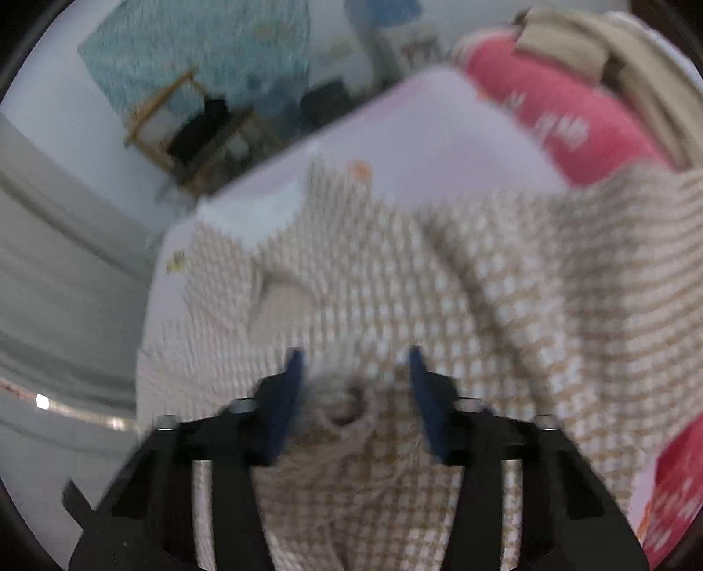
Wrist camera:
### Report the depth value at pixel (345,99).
94.8 centimeters

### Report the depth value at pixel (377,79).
111.3 centimeters

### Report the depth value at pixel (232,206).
24.5 centimeters

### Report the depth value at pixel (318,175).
19.6 centimeters

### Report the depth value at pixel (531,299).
11.1 centimeters

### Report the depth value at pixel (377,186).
19.4 centimeters

